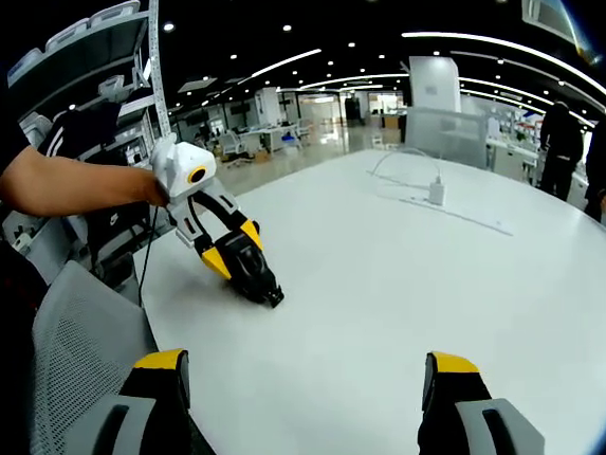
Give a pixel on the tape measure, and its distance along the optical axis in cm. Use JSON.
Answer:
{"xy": [250, 265], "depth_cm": 26.8}

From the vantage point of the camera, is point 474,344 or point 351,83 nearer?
point 474,344

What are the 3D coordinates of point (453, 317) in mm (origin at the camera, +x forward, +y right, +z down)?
(213, 184, 108)

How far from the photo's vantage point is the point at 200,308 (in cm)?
28.7

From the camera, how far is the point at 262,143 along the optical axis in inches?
189.38

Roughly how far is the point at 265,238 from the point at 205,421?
1.097 ft

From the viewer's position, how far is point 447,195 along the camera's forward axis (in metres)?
0.522

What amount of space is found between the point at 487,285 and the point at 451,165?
0.753 m

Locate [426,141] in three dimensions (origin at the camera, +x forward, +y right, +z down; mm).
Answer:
(998, 649, -468)

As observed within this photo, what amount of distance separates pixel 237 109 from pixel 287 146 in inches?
76.75

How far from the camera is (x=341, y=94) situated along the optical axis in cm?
515.7

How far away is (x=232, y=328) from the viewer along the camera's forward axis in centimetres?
25.1

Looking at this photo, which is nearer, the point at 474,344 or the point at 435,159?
the point at 474,344

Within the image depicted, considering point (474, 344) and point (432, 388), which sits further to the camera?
point (474, 344)

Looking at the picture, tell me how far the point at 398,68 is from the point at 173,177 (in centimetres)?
626.7

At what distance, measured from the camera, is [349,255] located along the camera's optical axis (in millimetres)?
351

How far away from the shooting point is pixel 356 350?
8.11 inches

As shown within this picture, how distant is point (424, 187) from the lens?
57.3 centimetres
